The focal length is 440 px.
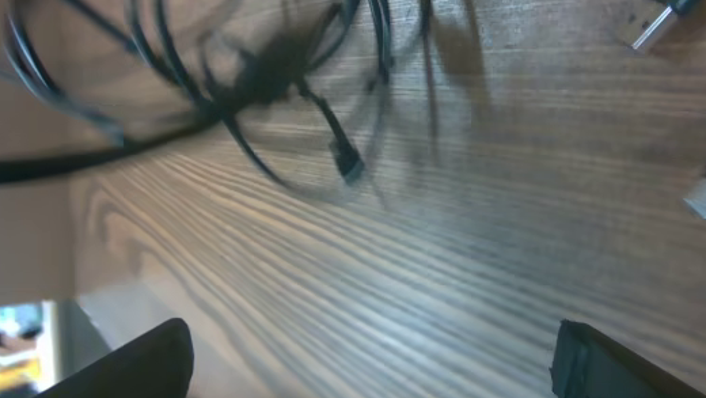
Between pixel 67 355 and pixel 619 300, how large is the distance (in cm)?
202.0

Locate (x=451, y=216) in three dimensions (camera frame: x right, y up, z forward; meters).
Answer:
(0.040, -0.007, 0.176)

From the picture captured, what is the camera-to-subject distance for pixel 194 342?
0.39 metres

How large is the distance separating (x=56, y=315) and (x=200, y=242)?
5.339 feet

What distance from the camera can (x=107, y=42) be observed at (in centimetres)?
49.3

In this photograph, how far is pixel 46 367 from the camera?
1697mm

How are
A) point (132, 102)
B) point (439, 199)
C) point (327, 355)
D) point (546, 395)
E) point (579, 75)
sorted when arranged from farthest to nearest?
point (132, 102), point (327, 355), point (439, 199), point (546, 395), point (579, 75)

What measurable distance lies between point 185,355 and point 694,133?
13.8 centimetres

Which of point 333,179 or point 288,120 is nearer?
point 333,179

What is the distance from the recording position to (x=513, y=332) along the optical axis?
0.16m

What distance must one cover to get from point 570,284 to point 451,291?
0.05 meters

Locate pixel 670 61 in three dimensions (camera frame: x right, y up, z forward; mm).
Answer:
(88, 38, 115)

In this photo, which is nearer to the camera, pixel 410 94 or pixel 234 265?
pixel 410 94

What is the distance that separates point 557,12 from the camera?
5.34 inches

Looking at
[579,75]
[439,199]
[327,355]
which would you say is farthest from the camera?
[327,355]

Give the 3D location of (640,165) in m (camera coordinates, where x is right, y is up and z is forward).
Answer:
(0.085, 0.010, 0.123)

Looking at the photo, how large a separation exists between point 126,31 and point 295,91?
0.29m

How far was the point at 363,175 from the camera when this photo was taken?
0.694 ft

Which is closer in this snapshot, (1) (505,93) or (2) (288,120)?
(1) (505,93)

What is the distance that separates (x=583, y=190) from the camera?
5.37 inches

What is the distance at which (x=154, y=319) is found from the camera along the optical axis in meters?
0.46

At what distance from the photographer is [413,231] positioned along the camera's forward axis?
192 mm

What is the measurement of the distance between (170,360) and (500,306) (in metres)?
0.12
